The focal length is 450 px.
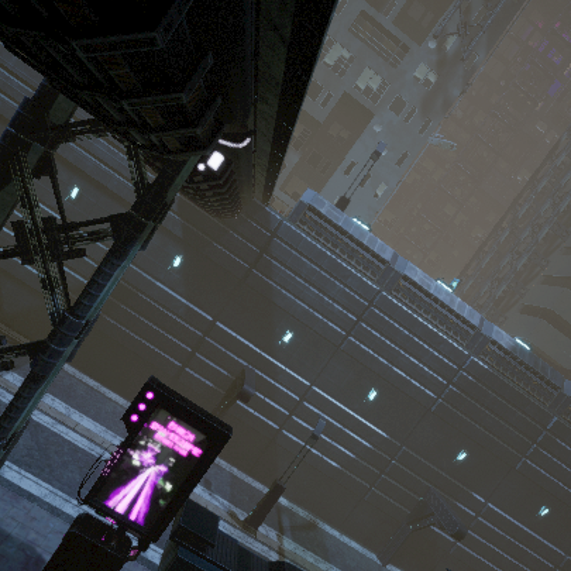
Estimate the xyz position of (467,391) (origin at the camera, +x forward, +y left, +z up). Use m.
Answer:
(23.56, -9.63, -5.67)

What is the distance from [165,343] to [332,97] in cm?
2418

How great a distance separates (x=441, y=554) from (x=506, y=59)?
61512 millimetres

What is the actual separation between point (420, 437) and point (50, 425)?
1797 cm

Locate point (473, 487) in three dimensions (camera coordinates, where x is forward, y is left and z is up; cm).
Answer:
(2420, -1039, -1121)

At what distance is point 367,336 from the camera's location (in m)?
23.0

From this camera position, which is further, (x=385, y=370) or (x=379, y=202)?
(x=379, y=202)

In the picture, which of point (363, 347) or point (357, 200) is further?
point (357, 200)

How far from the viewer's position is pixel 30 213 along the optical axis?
8619 mm

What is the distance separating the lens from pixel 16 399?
345 inches

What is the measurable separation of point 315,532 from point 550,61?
65.6 m

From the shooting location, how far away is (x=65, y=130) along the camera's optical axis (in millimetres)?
9486

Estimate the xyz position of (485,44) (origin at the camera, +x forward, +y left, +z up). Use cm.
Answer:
(3672, -1551, 1847)

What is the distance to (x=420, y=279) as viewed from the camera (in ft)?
77.8

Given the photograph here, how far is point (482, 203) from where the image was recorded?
2490 inches

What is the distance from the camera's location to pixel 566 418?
966 inches

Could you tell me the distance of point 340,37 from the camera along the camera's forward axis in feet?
118

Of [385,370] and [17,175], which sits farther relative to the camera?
[385,370]

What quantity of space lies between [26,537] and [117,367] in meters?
11.2

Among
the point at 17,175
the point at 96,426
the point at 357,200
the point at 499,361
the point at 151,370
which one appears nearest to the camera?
the point at 17,175

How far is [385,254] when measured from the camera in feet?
77.0

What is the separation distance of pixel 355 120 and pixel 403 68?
5396 millimetres

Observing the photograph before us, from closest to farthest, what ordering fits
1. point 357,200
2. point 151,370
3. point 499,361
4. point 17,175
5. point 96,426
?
point 17,175, point 96,426, point 151,370, point 499,361, point 357,200
